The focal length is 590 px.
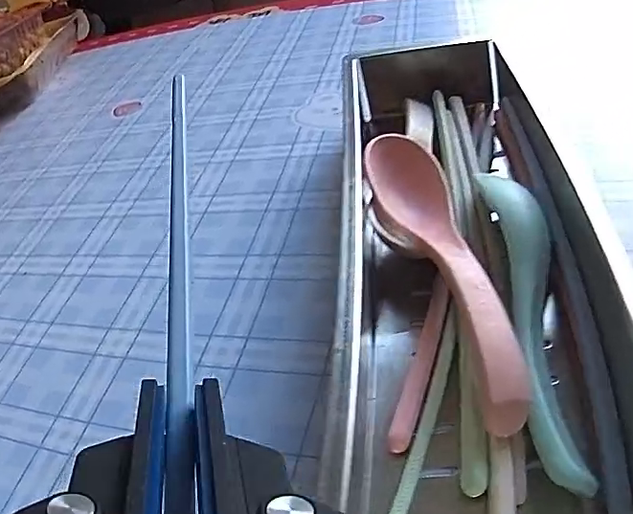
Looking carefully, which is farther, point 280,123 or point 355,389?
point 280,123

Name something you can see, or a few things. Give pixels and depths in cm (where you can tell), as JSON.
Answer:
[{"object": "blue chopstick", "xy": [176, 231]}, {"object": "green spoon", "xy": [529, 278], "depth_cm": 20.5}, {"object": "tray", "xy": [347, 278], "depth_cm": 19.1}, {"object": "pink spoon", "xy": [443, 259], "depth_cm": 20.5}]

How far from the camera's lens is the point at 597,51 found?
372 mm

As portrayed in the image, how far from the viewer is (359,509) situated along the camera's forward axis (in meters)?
0.144

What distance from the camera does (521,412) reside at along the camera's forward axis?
168mm

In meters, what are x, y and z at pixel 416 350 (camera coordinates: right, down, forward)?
(0.037, 0.034, 0.212)

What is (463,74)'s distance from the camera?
0.329 metres

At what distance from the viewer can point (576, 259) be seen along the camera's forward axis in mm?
209

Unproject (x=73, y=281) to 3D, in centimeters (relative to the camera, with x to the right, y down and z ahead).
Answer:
(-12.5, 1.3, 28.6)

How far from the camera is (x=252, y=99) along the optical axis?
16.12 inches

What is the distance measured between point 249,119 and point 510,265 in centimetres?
23.2

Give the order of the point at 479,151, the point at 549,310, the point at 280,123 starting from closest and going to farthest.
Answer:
1. the point at 549,310
2. the point at 479,151
3. the point at 280,123

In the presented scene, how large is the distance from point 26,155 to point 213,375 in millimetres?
308

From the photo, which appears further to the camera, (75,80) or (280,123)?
(75,80)

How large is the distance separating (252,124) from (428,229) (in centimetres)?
18.8

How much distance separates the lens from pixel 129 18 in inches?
41.43

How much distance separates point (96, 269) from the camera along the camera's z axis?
0.953 feet

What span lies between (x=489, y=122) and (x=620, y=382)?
191 mm
